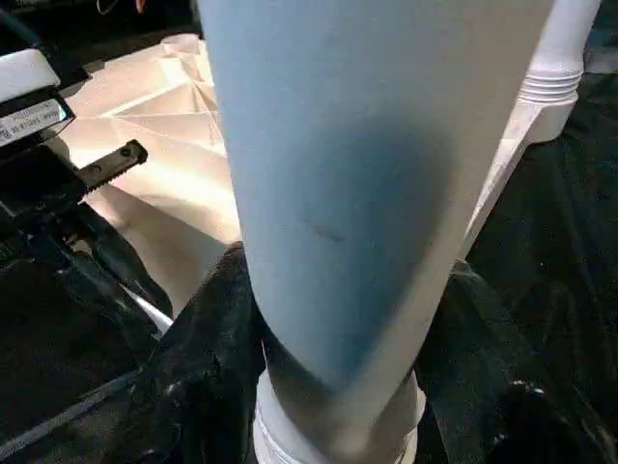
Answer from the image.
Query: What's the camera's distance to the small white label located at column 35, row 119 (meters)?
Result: 0.149m
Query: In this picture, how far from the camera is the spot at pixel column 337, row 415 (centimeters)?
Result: 8.1cm
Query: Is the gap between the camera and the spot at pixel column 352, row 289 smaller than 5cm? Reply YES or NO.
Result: NO
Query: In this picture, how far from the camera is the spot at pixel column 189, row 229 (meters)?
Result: 0.276m
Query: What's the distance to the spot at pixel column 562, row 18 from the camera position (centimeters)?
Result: 32.0cm
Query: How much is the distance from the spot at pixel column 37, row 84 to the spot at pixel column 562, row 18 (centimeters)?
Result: 38.2cm
